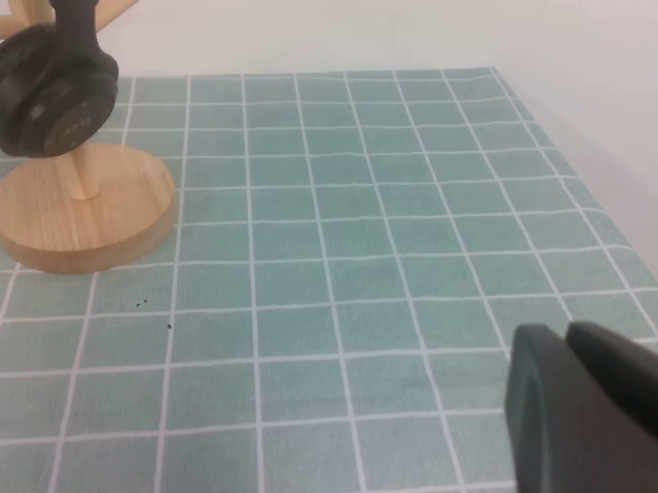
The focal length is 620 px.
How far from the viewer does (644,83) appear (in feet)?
2.063

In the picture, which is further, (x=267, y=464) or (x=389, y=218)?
(x=389, y=218)

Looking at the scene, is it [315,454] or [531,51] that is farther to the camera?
[531,51]

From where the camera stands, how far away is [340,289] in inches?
15.16

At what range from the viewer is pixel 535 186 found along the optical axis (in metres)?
0.491

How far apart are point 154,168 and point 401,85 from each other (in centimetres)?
28.5

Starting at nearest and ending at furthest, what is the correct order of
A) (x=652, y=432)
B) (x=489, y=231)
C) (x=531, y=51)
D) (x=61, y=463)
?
(x=652, y=432) → (x=61, y=463) → (x=489, y=231) → (x=531, y=51)

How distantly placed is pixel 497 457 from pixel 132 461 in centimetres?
17.3

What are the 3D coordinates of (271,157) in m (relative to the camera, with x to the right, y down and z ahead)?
(-0.039, -0.077, 0.497)

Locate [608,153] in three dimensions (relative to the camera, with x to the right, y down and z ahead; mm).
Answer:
(306, -107, 668)

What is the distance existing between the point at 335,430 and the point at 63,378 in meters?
0.142

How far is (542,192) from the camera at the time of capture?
485 mm

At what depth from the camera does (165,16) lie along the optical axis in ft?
1.874

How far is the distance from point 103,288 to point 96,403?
0.084 m

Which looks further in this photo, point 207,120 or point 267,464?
point 207,120

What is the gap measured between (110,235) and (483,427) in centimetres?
24.1

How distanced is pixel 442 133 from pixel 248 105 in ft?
0.576

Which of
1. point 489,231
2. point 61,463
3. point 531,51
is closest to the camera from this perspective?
point 61,463

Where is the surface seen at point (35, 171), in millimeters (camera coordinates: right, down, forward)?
(-192, -56, 421)

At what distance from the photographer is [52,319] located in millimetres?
350

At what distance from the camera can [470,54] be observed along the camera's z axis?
617 millimetres

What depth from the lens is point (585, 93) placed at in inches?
25.00

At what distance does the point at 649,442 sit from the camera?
0.072 metres
